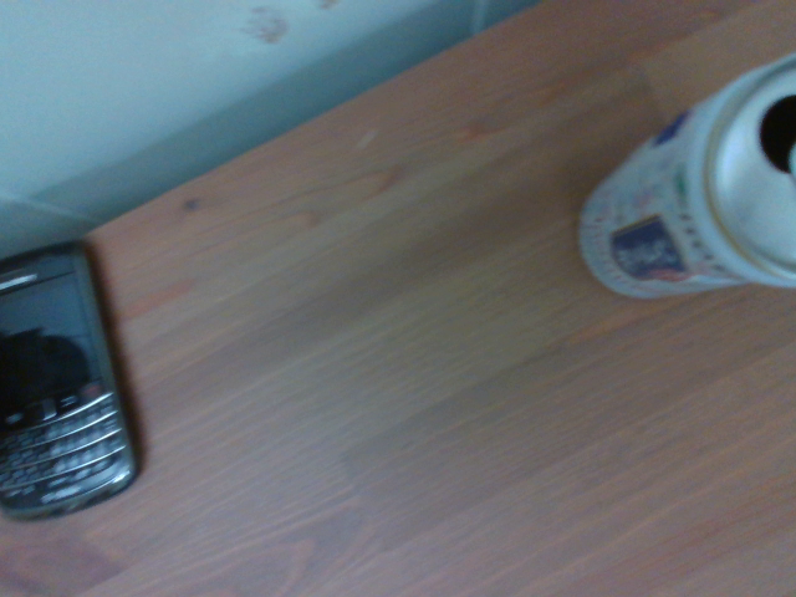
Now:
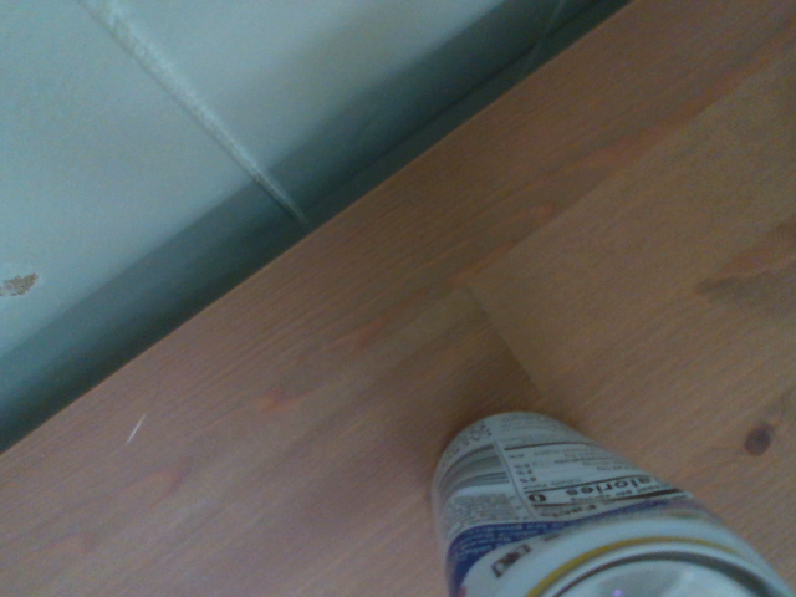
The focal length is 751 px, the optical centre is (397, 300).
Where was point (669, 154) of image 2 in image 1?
out of view
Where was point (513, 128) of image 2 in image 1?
out of view
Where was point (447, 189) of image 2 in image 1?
out of view
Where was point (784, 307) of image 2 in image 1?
out of view
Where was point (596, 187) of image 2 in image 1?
[753, 1]
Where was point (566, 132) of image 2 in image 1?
out of view
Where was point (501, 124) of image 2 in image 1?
out of view
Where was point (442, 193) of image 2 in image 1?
out of view
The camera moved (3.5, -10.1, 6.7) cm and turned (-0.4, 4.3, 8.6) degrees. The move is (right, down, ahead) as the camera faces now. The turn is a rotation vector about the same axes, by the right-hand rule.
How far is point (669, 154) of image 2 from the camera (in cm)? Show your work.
Match in image 1: out of view, so can't triangulate
Depth by eye ≈ 23.9 cm
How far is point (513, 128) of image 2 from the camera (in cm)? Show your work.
Match in image 1: out of view, so can't triangulate
Depth by eye ≈ 23.6 cm
